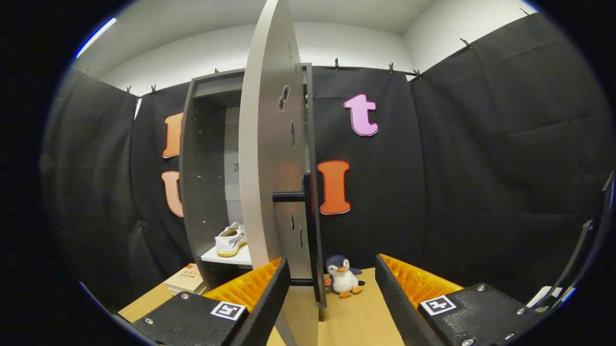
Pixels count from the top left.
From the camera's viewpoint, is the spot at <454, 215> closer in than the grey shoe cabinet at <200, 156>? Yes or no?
no
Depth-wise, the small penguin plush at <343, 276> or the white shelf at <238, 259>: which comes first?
the white shelf
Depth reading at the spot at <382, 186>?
97.3 cm
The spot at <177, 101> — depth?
99.8 cm
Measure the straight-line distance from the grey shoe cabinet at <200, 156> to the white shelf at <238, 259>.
37.2 cm
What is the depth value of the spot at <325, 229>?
98.8 cm
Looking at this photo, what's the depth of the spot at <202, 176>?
58.2 cm
